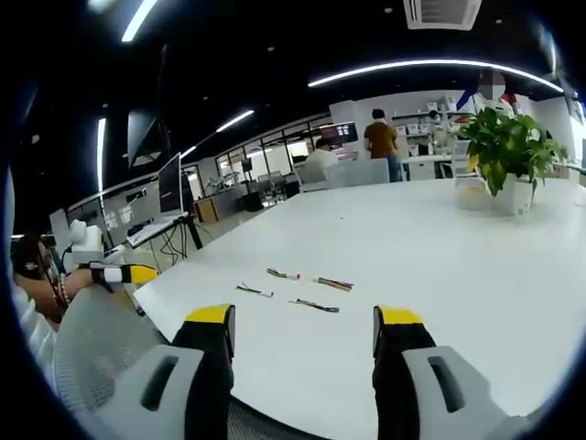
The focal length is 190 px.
<question>Please identify which of the spot at pixel (258, 360) and the spot at pixel (392, 148) is nearest the camera.
[A] the spot at pixel (392, 148) [B] the spot at pixel (258, 360)</question>
<answer>[B]</answer>
<question>How far away from the viewer does the spot at pixel (411, 204) sit?
[A] 0.6 m [B] 0.2 m [C] 0.4 m [D] 1.1 m</question>
<answer>[A]</answer>
<question>What's the difference between how far the spot at pixel (252, 152) is and how far the spot at pixel (217, 126) is from the camera?
[A] 3.5 m [B] 2.0 m [C] 1.1 m [D] 6.3 m</question>
<answer>[C]</answer>
<question>Which is at less depth: the spot at pixel (441, 342) or the spot at pixel (241, 128)?
[A] the spot at pixel (241, 128) [B] the spot at pixel (441, 342)</question>
<answer>[B]</answer>
<question>distance the spot at pixel (258, 360) and the spot at pixel (241, 128)
[A] 1.7 m [B] 3.3 m [C] 11.7 m [D] 6.2 m</question>
<answer>[D]</answer>
